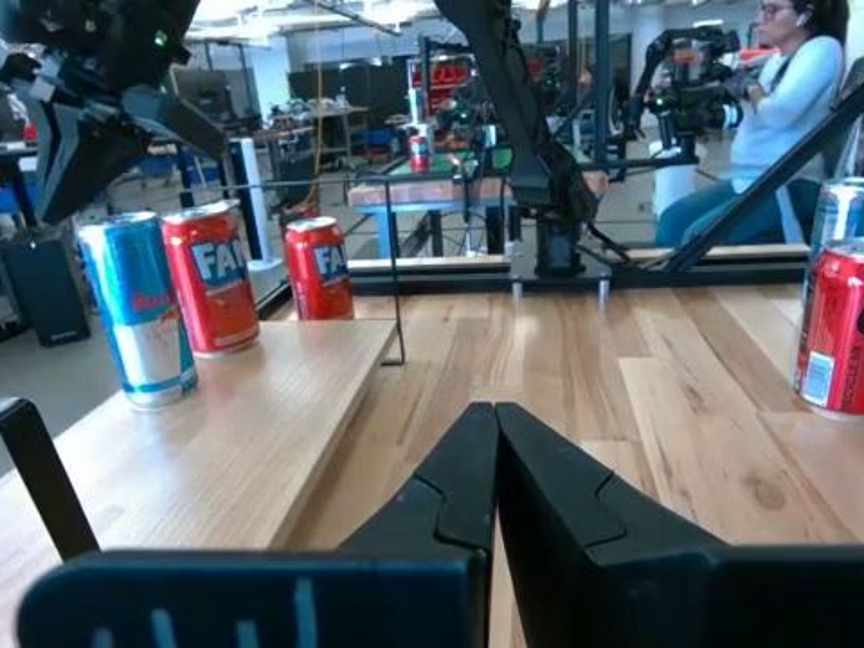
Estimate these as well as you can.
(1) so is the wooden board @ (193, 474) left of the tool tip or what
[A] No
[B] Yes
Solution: B
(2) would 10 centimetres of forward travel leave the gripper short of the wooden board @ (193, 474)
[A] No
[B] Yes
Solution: B
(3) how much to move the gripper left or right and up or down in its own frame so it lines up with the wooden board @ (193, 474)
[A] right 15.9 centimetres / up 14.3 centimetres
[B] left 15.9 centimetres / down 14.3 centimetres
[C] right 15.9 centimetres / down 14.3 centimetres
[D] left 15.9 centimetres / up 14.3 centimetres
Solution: B
